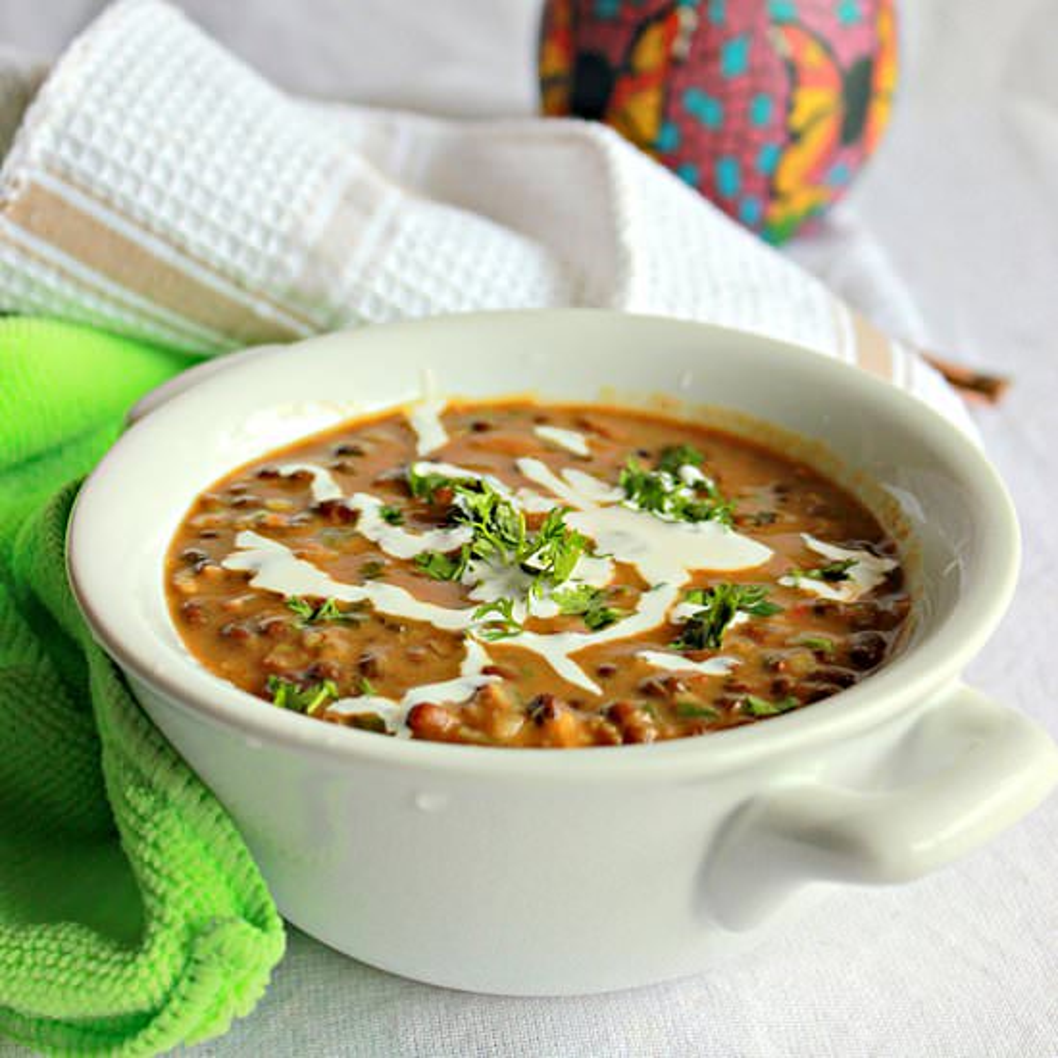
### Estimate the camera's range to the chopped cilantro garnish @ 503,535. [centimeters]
About 44.6 centimeters

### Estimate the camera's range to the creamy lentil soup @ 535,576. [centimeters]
About 43.8 centimeters

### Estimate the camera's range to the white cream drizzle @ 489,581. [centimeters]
About 43.9 centimeters

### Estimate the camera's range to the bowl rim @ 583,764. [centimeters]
About 37.2 centimeters

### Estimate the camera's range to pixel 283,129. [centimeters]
About 57.5 centimeters

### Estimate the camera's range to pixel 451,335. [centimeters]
About 50.7 centimeters

